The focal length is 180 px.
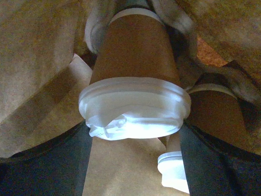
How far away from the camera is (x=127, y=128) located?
0.116 metres

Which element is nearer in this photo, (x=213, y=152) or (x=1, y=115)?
(x=213, y=152)

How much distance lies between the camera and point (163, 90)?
110 millimetres

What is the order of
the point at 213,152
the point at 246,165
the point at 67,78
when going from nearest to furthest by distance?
the point at 246,165, the point at 213,152, the point at 67,78

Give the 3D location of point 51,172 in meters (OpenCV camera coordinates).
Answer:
(-0.034, 0.032, 0.077)

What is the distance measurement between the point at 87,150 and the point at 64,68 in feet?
0.361

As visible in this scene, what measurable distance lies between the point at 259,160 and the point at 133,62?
0.092 m

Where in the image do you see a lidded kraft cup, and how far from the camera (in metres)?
(135, 53), 0.133 metres

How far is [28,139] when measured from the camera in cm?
19.2

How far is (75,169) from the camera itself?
0.346 ft

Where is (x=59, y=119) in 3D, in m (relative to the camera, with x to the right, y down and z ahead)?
(-0.081, 0.025, 0.205)

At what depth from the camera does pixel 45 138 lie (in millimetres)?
200

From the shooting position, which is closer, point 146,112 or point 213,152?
point 213,152

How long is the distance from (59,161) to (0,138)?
0.133 metres

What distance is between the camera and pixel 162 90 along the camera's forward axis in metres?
0.110

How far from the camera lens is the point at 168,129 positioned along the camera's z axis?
0.124m

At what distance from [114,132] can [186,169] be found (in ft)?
0.186

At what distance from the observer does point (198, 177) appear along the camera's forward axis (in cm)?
9.7
